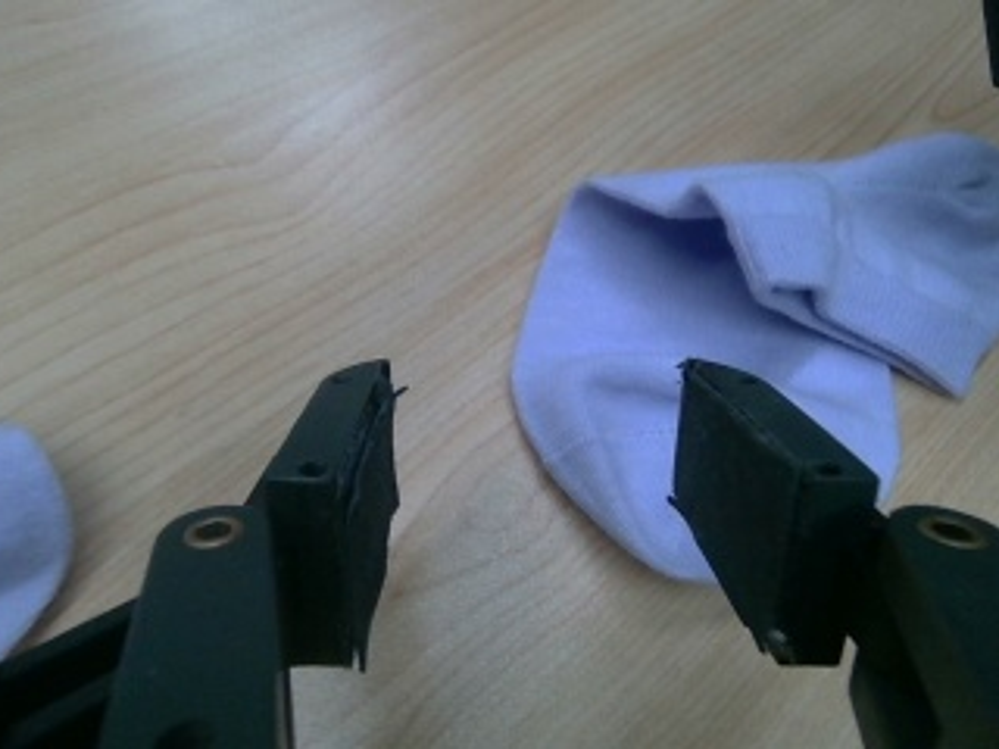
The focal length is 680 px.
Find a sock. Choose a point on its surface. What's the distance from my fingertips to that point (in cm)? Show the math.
Where the fingertips would meet: pixel (523, 419), depth ≈ 11.4 cm
Sock: pixel (794, 273), depth ≈ 13.4 cm
Ahead = object depth − fingertip depth = 13.4 − 11.4 = 2.0 cm
Right of the fingertips ≈ 5.5 cm
Down from the fingertips ≈ -2.8 cm
Distance = √(ahead² + right² + down²) = √(2.0² + 5.5² + (-2.8)²) = 6.5 cm
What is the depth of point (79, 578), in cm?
12.6
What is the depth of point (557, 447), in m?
0.137
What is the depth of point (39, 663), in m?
0.063
